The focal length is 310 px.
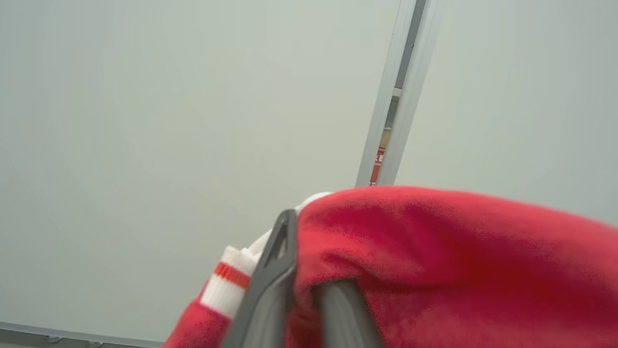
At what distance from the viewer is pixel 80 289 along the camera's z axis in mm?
645

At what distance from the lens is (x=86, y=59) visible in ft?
1.81

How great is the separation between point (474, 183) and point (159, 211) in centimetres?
70.1

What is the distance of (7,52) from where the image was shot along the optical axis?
528mm

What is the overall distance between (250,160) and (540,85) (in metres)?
0.64

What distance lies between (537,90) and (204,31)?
0.70m

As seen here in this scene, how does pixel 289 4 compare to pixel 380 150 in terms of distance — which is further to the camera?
pixel 380 150

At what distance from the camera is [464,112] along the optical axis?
68.8 centimetres

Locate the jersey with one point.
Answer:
(457, 251)

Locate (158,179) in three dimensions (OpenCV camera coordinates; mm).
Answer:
(-308, 11, 624)

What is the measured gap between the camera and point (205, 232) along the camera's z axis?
0.66 m

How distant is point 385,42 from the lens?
2.102 feet

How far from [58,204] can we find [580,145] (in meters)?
1.16

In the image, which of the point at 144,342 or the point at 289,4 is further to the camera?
the point at 144,342

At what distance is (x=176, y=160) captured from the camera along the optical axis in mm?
622

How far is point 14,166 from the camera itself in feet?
1.89

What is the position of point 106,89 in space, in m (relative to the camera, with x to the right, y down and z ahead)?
(-0.381, -0.159, 0.570)
